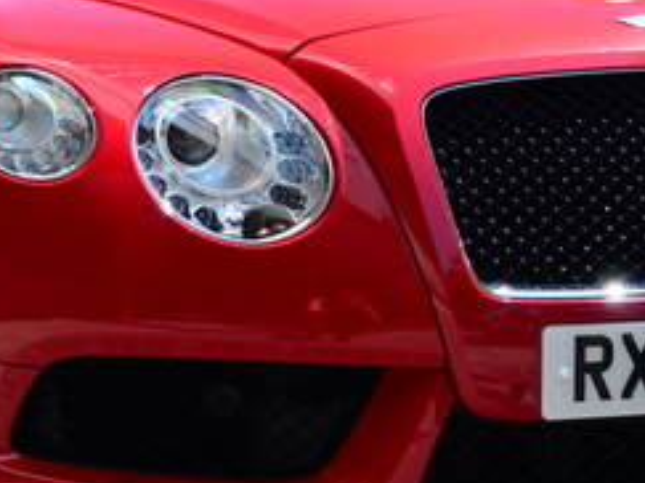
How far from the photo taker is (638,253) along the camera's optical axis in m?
2.73

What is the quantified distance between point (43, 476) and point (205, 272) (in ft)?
1.20

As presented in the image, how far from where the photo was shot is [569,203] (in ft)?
8.90

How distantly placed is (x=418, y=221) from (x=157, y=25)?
1.59 feet

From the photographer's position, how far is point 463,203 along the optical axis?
8.72 ft

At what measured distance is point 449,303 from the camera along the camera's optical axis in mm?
2609

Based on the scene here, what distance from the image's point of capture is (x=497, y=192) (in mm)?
2679

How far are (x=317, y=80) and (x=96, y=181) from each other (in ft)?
1.12

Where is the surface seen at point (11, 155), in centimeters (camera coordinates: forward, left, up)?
(263, 41, 12)

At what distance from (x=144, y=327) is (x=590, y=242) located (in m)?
0.62

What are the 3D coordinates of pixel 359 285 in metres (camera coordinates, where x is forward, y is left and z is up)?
(2.59, -0.05, -0.06)

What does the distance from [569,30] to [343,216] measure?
18.5 inches

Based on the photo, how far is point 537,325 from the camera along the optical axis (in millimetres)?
2627

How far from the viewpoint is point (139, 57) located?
8.87 ft

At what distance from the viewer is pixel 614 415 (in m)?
2.66

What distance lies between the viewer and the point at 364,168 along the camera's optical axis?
2.63 metres

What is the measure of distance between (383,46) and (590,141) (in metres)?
0.32

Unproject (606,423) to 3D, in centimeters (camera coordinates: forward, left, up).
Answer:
(275, -39, -25)
